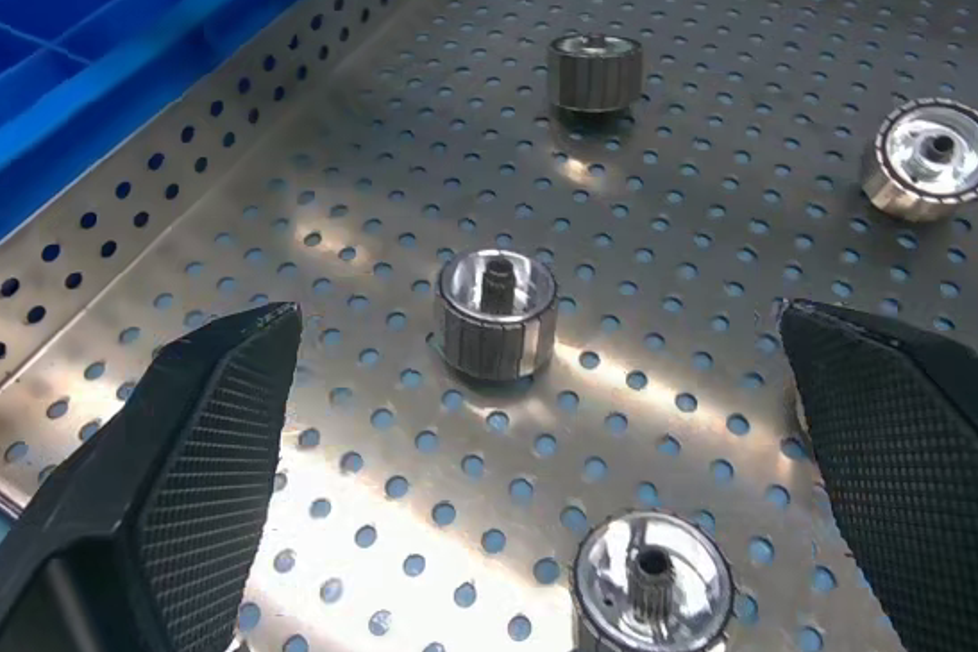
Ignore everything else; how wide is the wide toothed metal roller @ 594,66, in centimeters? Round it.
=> around 4 centimeters
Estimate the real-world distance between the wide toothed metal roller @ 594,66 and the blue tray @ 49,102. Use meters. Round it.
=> around 0.20 meters
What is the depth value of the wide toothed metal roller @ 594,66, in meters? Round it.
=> around 0.29 meters
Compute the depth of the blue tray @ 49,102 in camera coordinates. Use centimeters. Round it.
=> around 23 centimeters
